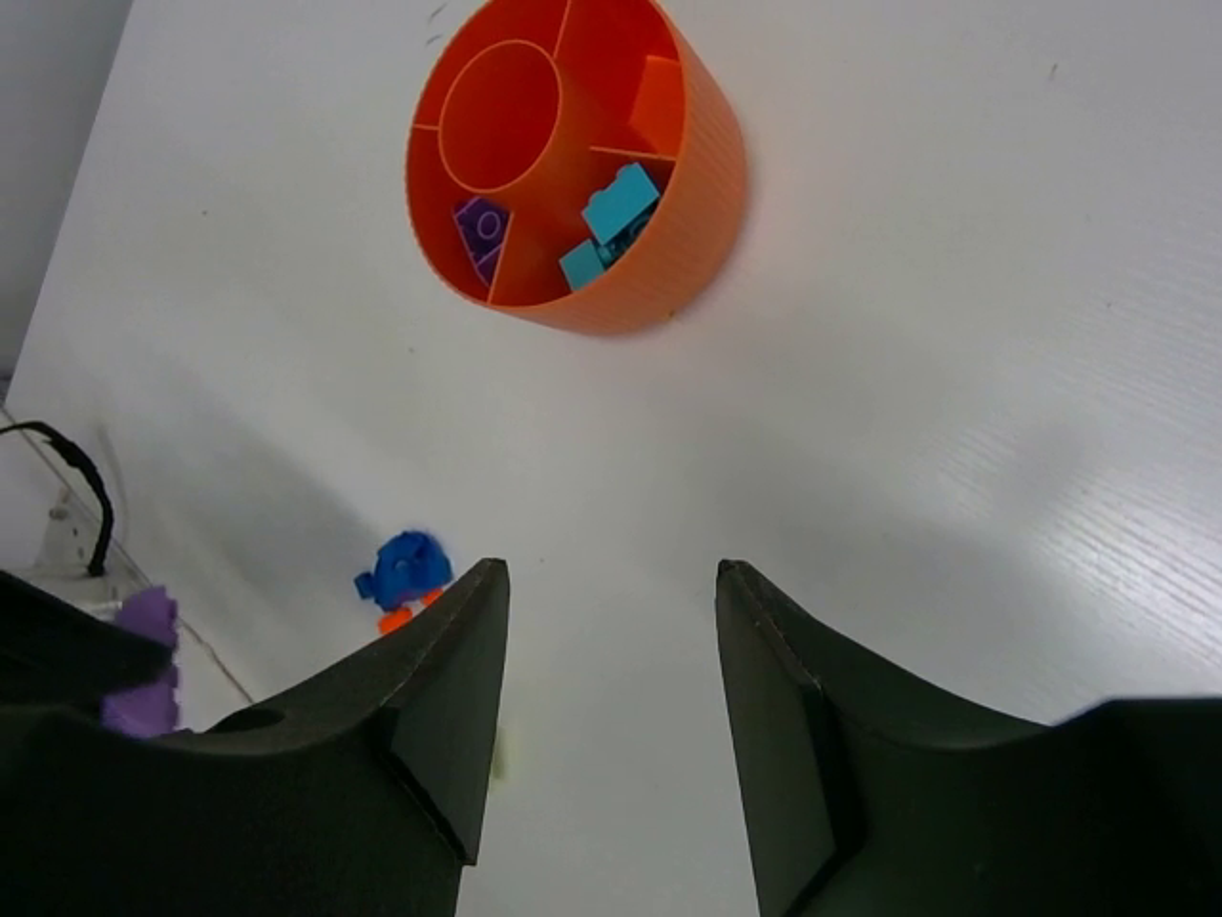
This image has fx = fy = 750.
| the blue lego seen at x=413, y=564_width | 4.0 cm |
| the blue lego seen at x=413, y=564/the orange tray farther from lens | the blue lego |
